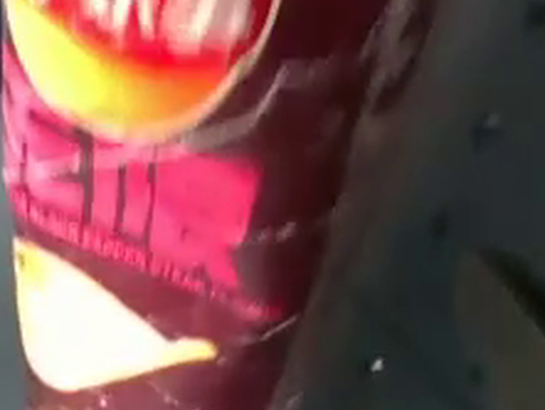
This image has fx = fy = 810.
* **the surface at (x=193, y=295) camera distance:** 14 centimeters
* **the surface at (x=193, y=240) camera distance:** 13 centimeters
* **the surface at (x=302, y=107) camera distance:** 12 centimeters
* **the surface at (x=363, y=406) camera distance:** 25 centimeters
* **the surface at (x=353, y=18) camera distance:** 11 centimeters
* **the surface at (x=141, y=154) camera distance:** 12 centimeters
